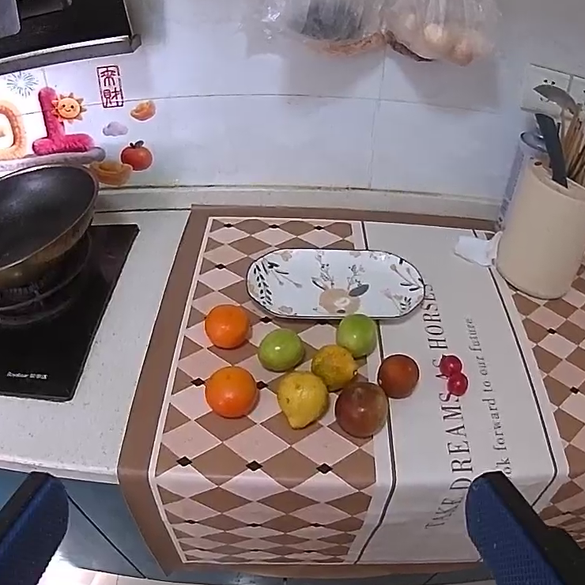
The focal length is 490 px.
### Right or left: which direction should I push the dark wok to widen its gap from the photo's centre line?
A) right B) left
B

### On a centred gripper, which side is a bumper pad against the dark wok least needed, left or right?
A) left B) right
B

